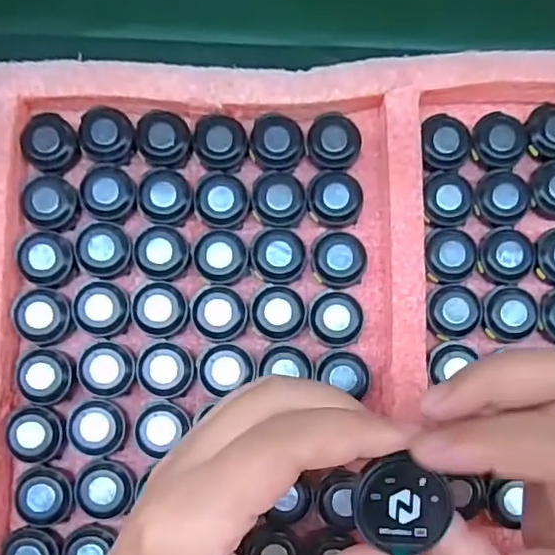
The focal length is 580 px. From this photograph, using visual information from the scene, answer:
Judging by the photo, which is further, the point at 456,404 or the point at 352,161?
the point at 352,161

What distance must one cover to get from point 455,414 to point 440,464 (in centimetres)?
1.9

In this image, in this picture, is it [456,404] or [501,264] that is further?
[501,264]

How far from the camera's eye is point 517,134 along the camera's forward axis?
32.4 cm

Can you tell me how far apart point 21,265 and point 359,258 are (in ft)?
0.583

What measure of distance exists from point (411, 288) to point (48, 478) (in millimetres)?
211

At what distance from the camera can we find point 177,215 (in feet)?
1.060

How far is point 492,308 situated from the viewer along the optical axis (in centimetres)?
30.2

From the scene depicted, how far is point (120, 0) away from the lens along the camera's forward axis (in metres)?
1.122

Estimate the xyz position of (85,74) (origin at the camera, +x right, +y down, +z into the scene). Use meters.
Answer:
(-0.101, -0.105, 0.337)

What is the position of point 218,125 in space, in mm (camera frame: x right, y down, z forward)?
(-30, -79, 331)

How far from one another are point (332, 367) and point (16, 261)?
0.176 metres

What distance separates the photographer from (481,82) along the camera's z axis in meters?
0.330

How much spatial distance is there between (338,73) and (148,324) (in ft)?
0.553

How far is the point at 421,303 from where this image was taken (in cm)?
30.2

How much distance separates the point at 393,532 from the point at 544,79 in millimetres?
272

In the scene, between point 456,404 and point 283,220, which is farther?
point 283,220

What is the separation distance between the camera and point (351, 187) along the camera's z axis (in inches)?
12.58

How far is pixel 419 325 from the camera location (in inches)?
11.82

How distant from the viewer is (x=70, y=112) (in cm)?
34.3

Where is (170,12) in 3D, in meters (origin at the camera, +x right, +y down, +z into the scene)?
(-0.191, -0.474, 1.165)
